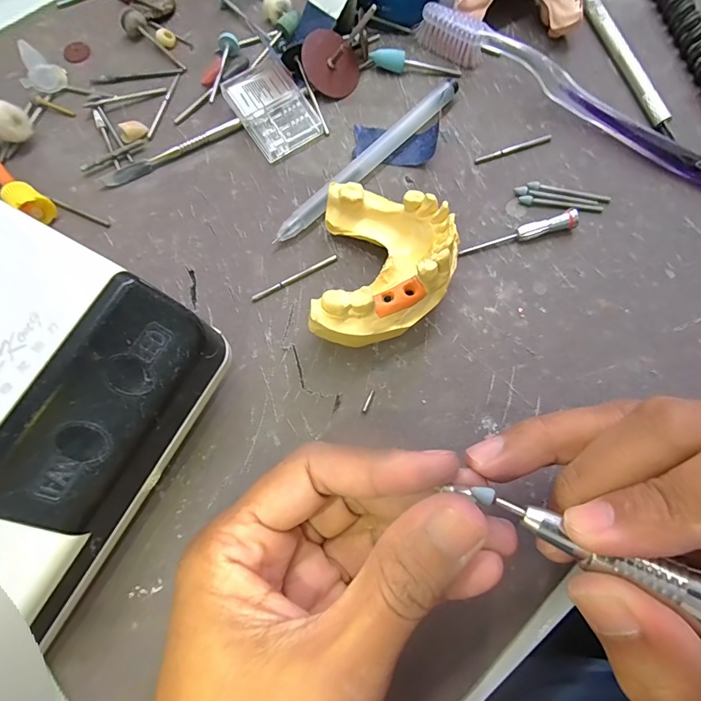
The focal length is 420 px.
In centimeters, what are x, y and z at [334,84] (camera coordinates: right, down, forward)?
(-0.8, -14.1, 22.2)

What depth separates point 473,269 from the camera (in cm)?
20.0

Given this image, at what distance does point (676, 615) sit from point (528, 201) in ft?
0.575

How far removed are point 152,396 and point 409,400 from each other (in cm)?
10.2

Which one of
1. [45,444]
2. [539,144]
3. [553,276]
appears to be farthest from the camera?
[539,144]

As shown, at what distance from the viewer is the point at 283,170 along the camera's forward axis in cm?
21.3

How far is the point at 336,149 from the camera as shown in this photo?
0.217m

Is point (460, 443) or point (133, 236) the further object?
point (133, 236)

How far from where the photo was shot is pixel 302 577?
135mm

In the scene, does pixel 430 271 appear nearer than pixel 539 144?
Yes

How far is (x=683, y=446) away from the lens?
0.332 ft

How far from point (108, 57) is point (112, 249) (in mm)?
117

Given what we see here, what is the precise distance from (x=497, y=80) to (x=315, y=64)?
0.101 metres

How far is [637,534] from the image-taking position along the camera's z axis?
0.315ft

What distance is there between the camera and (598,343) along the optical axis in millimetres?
192

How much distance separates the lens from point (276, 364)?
0.185 metres

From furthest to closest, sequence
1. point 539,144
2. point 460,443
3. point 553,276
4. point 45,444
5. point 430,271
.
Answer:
point 539,144 → point 553,276 → point 460,443 → point 430,271 → point 45,444

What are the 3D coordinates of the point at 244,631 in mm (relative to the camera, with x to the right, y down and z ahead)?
(-27, 72, 107)

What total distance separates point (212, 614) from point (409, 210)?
159 millimetres

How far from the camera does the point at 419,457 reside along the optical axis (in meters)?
0.120

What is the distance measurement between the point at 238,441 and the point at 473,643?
11.9cm

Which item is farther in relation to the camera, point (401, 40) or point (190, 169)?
point (401, 40)

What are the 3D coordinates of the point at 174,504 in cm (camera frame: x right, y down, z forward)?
(-7.0, 6.2, 16.8)
